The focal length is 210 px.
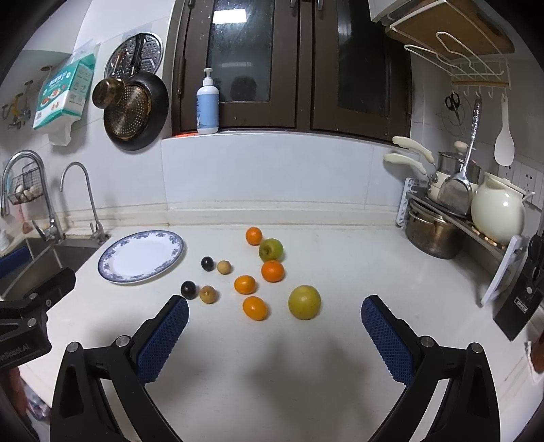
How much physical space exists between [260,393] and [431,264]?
1.570ft

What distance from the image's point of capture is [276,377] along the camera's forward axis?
20.5cm

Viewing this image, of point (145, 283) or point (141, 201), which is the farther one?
point (141, 201)

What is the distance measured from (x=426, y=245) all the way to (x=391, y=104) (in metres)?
0.45

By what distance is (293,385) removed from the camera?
19.5cm

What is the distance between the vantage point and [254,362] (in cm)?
22.3

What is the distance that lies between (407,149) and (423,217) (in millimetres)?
253

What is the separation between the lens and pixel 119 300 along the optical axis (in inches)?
11.23

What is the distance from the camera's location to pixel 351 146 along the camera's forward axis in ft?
1.66

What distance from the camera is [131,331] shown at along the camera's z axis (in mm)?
234

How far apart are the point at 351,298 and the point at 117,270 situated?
0.47m

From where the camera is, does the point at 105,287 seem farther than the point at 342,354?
Yes

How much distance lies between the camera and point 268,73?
1.531 ft

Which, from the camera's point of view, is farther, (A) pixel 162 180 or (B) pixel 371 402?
(A) pixel 162 180

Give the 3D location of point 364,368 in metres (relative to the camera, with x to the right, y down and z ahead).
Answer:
(0.114, 0.170, 0.208)

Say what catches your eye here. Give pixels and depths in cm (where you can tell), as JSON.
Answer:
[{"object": "blue-rimmed white plate", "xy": [112, 272], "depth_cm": 33.6}, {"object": "cream jug", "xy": [498, 211]}]

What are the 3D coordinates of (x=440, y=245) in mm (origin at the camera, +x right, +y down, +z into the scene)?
(434, 31, 424)

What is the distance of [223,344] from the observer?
0.25 meters
